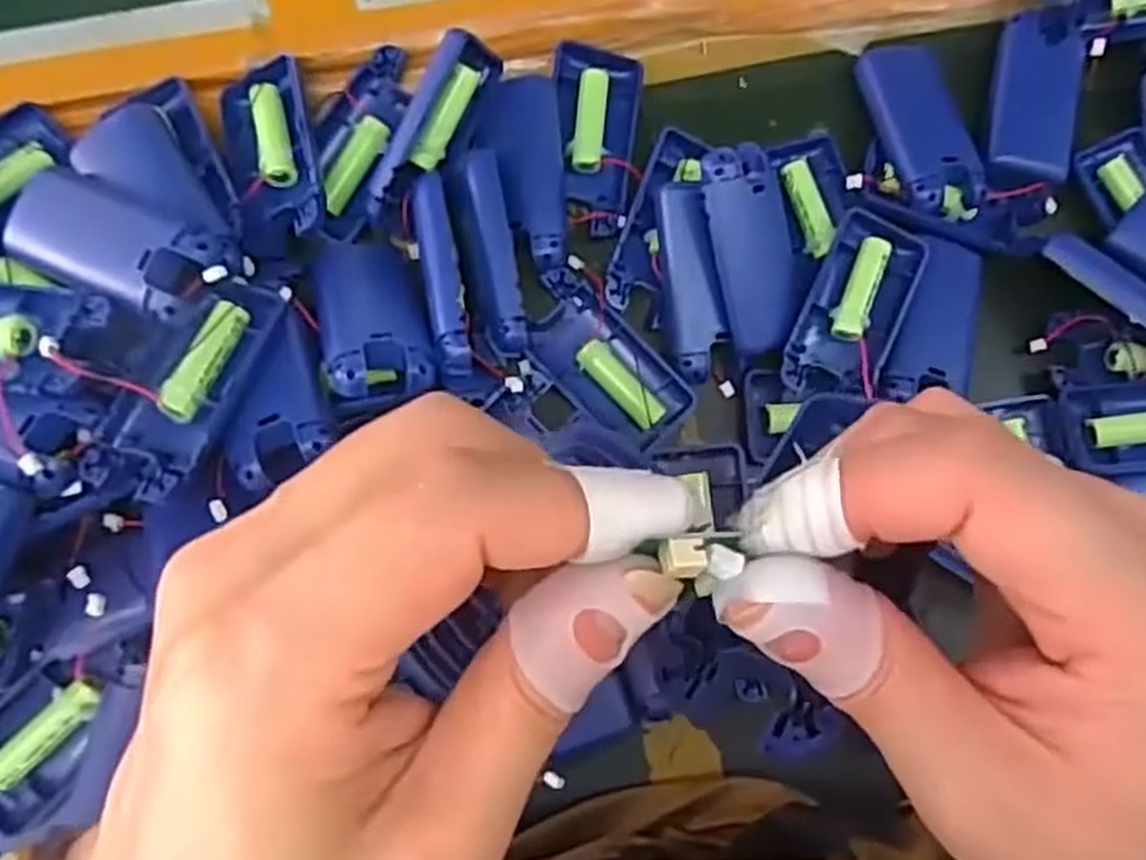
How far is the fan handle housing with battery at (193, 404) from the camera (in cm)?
35.3
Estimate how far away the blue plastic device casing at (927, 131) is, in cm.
45.2
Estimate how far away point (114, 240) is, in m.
0.359
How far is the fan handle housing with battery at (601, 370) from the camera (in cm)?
42.5
